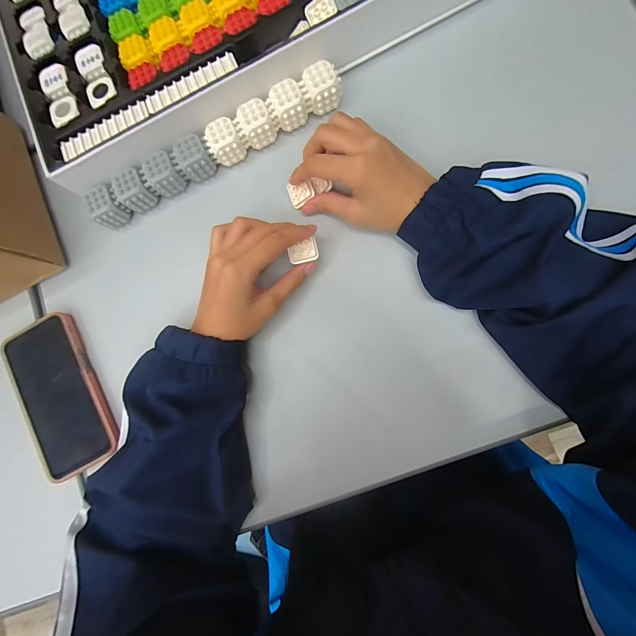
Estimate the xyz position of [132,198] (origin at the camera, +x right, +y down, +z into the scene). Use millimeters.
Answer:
(-194, -125, 308)

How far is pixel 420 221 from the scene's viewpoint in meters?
0.255

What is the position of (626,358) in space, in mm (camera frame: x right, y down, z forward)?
(221, 29, 210)

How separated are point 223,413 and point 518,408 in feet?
0.872

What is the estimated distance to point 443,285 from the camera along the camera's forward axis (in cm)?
26.0

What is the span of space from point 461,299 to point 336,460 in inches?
7.45

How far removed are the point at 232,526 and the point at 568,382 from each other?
314 millimetres

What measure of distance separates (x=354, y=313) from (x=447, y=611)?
22.7 cm

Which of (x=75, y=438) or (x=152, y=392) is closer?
(x=152, y=392)

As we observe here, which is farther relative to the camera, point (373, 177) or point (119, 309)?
point (119, 309)

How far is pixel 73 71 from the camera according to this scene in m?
0.309

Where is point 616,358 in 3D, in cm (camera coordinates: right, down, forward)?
(21.8, 3.0, 21.5)

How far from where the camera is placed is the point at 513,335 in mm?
249

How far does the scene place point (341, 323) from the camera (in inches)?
11.39

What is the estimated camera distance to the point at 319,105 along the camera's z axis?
30.0 cm

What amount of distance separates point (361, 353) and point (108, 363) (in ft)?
0.917

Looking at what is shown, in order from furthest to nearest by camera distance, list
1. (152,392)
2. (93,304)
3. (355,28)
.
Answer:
(93,304)
(355,28)
(152,392)

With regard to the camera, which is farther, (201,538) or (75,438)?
(75,438)

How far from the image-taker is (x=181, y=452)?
0.241 metres

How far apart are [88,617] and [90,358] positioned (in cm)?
22.3

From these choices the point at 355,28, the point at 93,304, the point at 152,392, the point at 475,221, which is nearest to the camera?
the point at 475,221

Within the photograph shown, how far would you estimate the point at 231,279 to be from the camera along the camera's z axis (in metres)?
0.243

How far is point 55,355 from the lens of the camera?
31.5 cm
